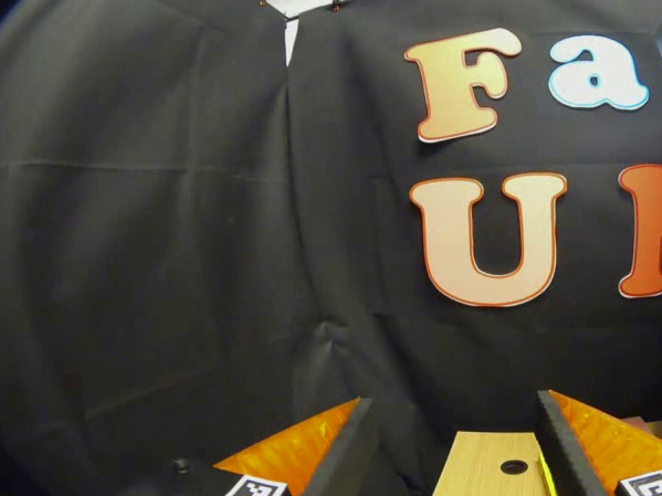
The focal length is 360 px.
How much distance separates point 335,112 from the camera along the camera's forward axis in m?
0.882

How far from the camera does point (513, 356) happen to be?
2.210 feet

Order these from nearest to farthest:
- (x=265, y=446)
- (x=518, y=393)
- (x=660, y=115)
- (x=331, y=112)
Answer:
(x=265, y=446)
(x=660, y=115)
(x=518, y=393)
(x=331, y=112)

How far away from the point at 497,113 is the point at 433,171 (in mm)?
216

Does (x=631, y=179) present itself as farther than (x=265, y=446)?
Yes

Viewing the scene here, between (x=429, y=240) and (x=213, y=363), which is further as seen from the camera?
(x=429, y=240)

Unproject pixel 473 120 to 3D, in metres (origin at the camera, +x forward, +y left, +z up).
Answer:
(0.702, -0.305, 0.331)

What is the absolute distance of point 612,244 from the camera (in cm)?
52.8

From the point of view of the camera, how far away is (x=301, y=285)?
2.894 feet

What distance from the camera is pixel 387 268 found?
857 millimetres

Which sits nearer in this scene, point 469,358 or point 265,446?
point 265,446

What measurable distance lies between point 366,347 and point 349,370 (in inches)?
3.30

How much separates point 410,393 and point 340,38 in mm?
1157

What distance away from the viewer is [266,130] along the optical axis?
33.47 inches

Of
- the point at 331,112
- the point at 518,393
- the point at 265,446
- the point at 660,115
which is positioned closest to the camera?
the point at 265,446

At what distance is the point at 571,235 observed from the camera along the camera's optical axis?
0.580 meters

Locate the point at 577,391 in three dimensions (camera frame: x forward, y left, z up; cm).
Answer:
(58.5, -51.7, -38.5)

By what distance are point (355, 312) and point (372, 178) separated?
14.87 inches

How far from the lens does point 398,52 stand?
799mm

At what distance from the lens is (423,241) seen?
78.0cm

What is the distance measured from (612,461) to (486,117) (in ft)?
2.590

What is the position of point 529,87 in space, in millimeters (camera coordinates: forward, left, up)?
(627, -420, 422)

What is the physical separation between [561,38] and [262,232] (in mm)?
894
